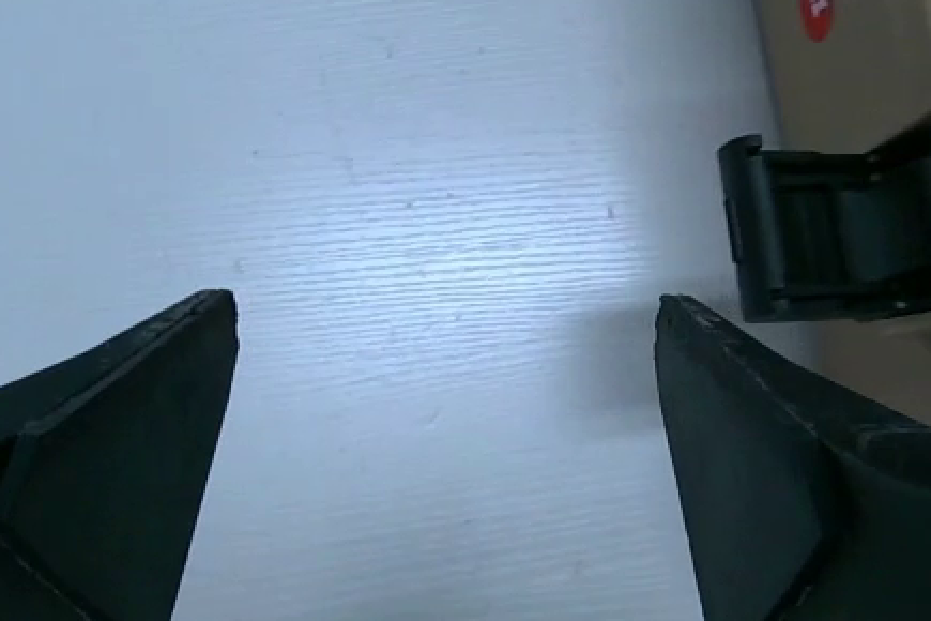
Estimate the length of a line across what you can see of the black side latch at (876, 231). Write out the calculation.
Physical size ≈ 4.7 cm
Edge pixels: (866, 156), (887, 315)
Apparent size = √((887 − 866)² + (315 − 156)²) = 160 px
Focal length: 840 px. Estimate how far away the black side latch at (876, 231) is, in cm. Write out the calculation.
Depth = focal length × physical size / apparent size = 840 × 4.7 / 160 = 24.7 cm
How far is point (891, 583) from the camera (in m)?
0.066
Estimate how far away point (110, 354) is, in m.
0.110
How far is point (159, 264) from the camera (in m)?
0.363
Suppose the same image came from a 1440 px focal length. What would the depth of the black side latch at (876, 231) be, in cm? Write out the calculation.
Depth = focal length × physical size / apparent size = 1440 × 4.7 / 160 = 42.3 cm
